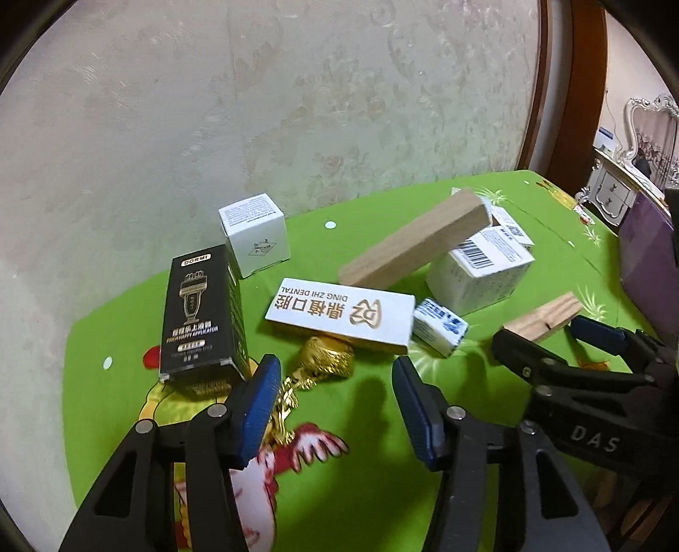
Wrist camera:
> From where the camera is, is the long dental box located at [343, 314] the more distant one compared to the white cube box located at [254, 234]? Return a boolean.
false
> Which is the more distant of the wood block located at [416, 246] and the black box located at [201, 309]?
the wood block
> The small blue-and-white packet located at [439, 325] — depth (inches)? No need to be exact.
about 5 in
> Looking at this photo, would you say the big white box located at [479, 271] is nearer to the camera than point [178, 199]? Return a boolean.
true
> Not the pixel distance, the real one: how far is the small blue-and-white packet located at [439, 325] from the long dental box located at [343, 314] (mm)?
about 55 mm
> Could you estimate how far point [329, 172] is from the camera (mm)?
about 228 mm
